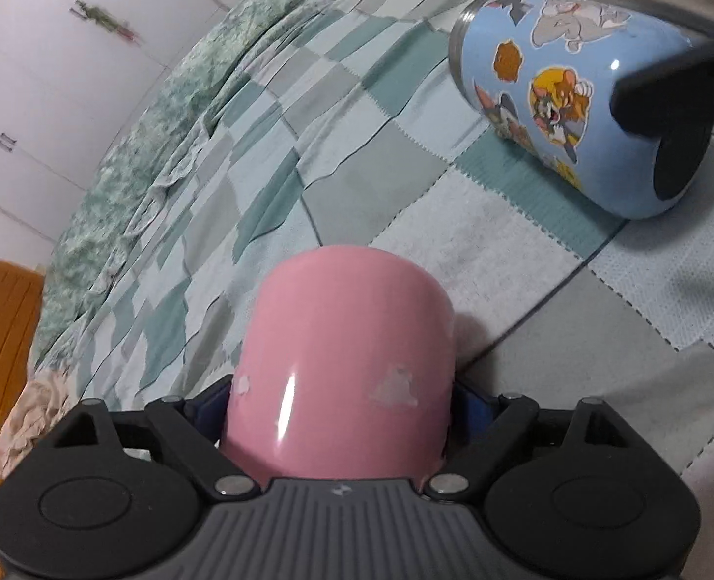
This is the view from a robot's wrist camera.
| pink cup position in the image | (345, 353) |
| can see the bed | Yes. |
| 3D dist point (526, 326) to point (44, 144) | 2.389 metres. |
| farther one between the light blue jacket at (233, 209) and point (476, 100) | Not in this picture. |
